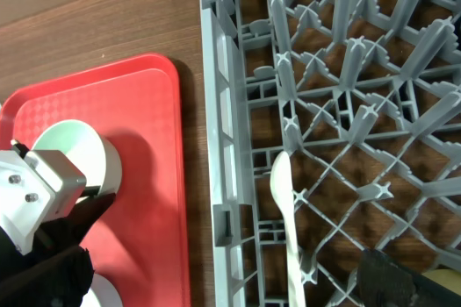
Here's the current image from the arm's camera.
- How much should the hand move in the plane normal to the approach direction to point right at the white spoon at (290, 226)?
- Right 5.6 centimeters and down 8.2 centimeters.
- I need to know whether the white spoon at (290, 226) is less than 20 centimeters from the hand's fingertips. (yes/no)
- Yes.
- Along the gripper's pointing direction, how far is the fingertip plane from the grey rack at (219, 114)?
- 14.3 centimeters.
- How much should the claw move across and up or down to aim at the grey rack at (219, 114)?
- Left 0.4 centimeters and up 0.9 centimeters.
